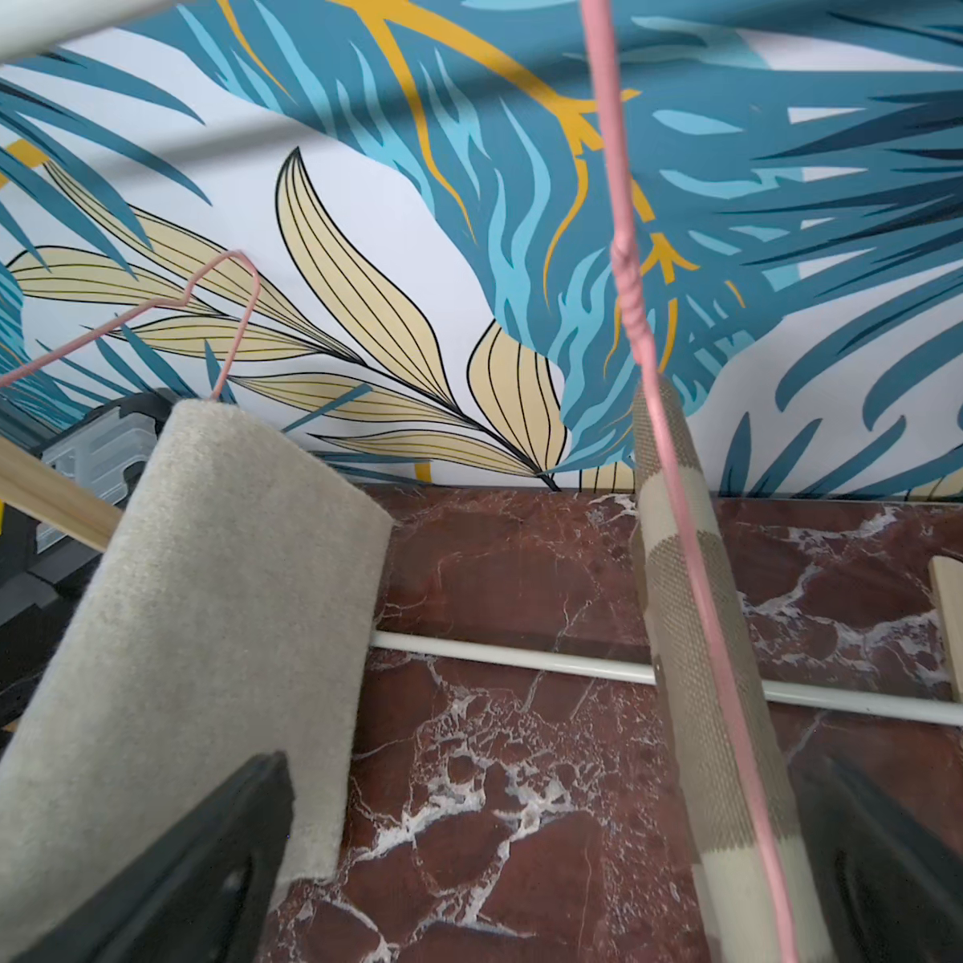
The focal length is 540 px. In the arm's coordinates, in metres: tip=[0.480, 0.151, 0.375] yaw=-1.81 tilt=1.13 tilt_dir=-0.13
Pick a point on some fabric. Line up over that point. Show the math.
Fabric: pixel (205, 667)
Going straight down, the gripper lands at: (668, 887)
Error right in the picture ≈ -0.261 m
Error up in the picture ≈ 0.099 m
Picture right, in the arm's axes = (cos(yaw), sin(yaw)) = (cos(-1.81), sin(-1.81)) = (-0.237, -0.972)
Picture up, in the arm's axes = (-sin(yaw), cos(yaw)) = (0.972, -0.237)
Move = error right × picture right + error up × picture up = -0.261 × (-0.237, -0.972) + 0.099 × (0.972, -0.237) = (0.158, 0.230) m
Goal = tip + move = (0.480, 0.151) + (0.158, 0.230) = (0.638, 0.381) m
Distance to move = √(0.158² + 0.230²) = 0.279 m
Lined up before the move (within 0.02 m)? 0.279 ≥ 0.02, so no
